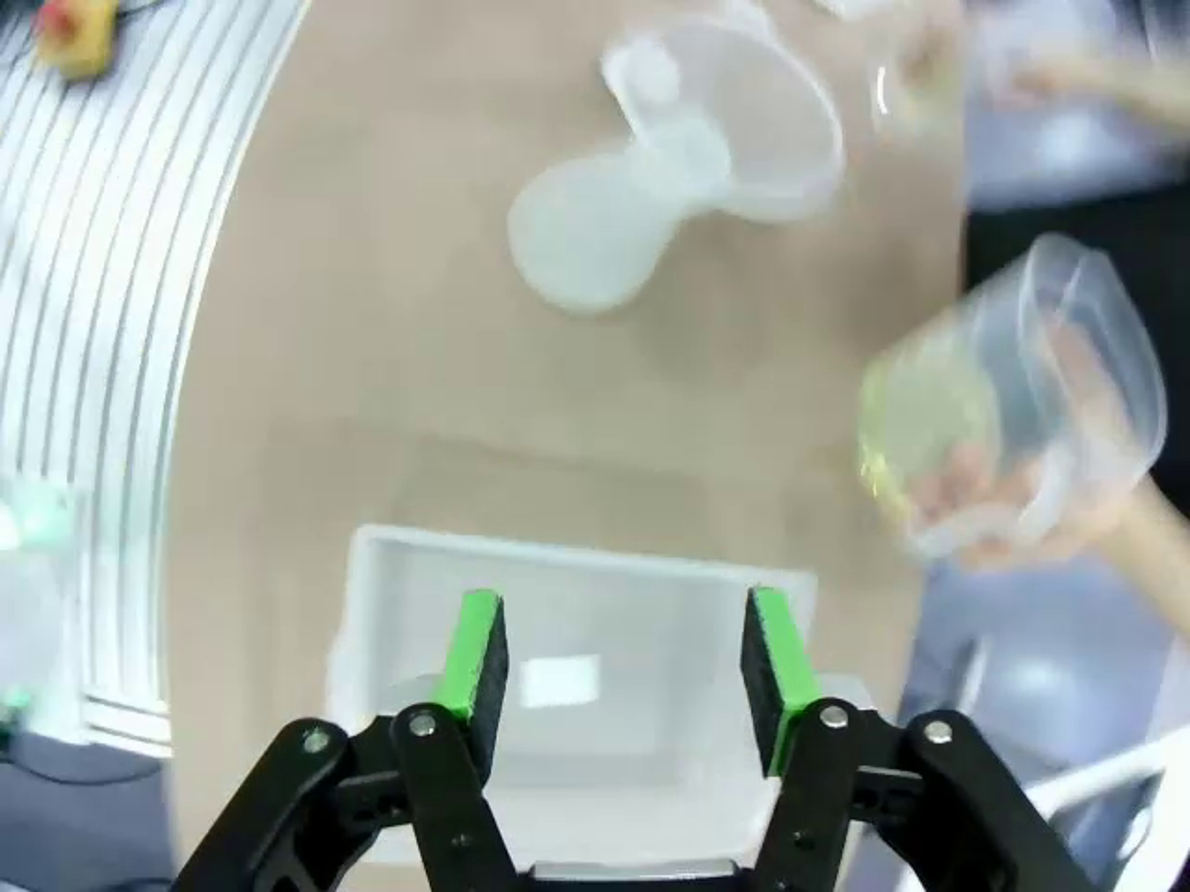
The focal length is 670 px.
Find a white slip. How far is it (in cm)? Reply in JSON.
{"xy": [558, 681], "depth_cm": 45.0}
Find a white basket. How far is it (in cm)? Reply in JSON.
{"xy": [595, 550], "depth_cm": 45.6}
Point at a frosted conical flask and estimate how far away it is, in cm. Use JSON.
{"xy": [595, 235], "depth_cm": 44.4}
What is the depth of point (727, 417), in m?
0.482
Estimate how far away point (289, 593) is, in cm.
39.3
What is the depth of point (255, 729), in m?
0.387
